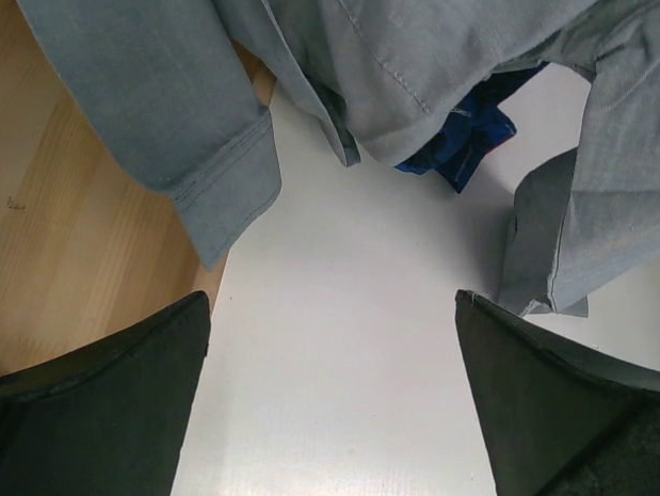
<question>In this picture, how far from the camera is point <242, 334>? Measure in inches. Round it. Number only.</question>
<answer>12</answer>
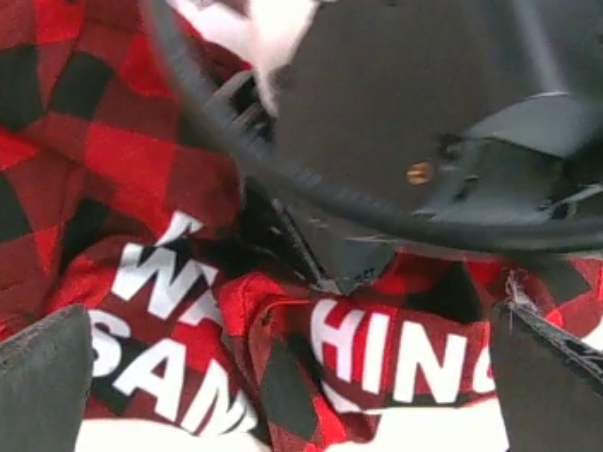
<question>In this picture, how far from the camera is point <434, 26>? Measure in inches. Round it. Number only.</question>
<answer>5</answer>
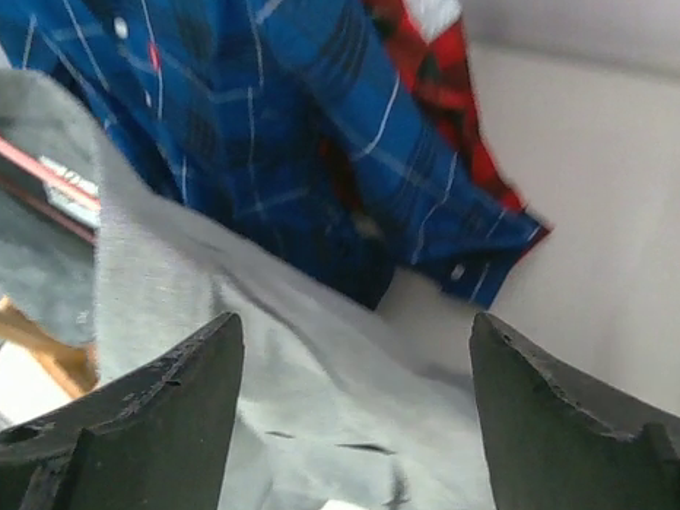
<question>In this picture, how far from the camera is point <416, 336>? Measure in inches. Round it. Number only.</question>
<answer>23</answer>
